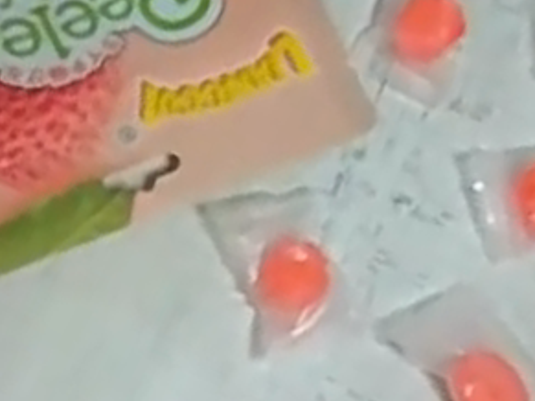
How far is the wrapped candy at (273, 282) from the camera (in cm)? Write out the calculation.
Edge pixels: (263, 192), (318, 339)
True size ≈ 4.6 cm
Apparent size = √((318 - 263)² + (339 - 192)²) = 157 px
Focal length ≈ 1320 px
Depth = focal length × true size / apparent size = 1320 × 4.6 / 157 = 38.7 cm
